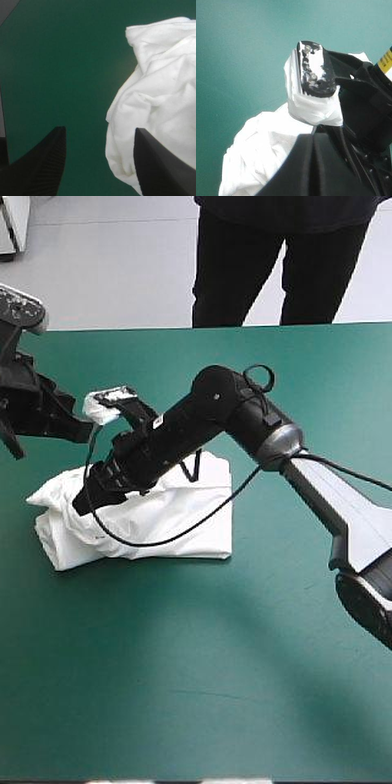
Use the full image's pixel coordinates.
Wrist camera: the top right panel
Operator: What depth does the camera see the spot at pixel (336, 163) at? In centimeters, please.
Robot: The depth is 9.0 centimeters.
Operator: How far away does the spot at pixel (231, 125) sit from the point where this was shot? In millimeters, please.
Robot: Maybe 431 millimeters.
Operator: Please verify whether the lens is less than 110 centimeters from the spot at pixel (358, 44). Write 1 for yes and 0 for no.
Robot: 1
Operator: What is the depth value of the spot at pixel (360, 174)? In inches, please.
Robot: Roughly 8.6 inches from the viewpoint.
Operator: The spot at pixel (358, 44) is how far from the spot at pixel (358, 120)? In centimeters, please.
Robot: Approximately 26.4 centimeters.
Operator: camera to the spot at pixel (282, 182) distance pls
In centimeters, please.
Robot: Roughly 7.9 centimeters.
